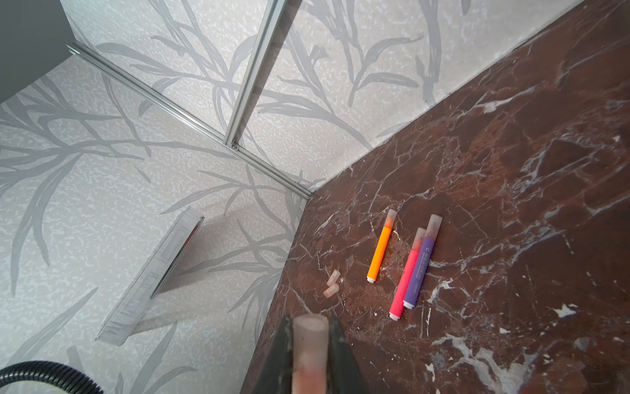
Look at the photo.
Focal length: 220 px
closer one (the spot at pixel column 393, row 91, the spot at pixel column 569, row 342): spot at pixel column 569, row 342
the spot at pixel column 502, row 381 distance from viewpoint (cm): 20.2
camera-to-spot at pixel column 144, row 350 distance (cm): 61.9
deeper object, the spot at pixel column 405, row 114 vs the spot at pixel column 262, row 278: spot at pixel column 262, row 278
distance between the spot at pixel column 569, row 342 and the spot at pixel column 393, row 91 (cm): 50.3
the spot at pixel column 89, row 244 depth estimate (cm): 62.7
